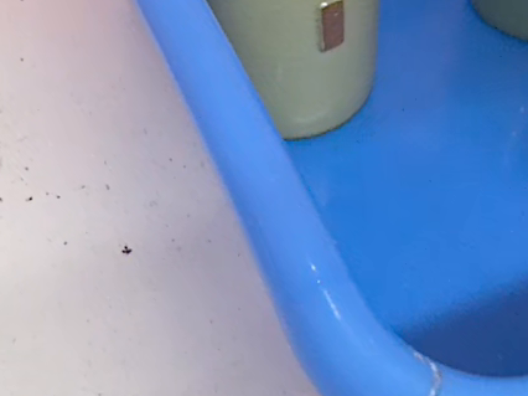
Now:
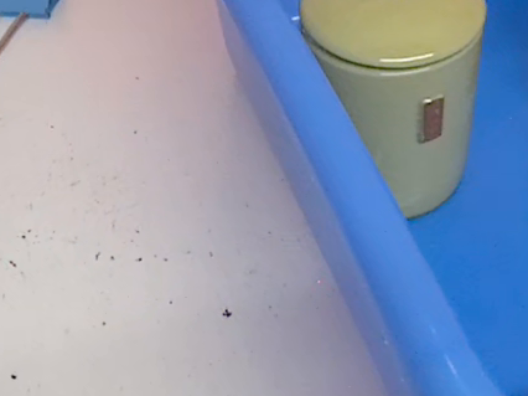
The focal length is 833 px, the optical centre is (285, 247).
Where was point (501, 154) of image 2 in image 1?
[414, 58]
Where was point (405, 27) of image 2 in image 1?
out of view
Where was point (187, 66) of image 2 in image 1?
out of view
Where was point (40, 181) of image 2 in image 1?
out of view
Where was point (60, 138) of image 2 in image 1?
out of view
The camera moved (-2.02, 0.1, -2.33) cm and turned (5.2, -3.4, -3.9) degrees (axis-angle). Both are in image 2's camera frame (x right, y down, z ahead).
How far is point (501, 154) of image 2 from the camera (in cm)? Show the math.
In image 1: (414, 58)
Lens distortion: small, but non-square pixels can throw off triangulation
Depth ≈ 41.9 cm
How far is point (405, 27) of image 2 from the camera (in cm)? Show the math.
In image 1: out of view, so can't triangulate
Depth ≈ 33.3 cm
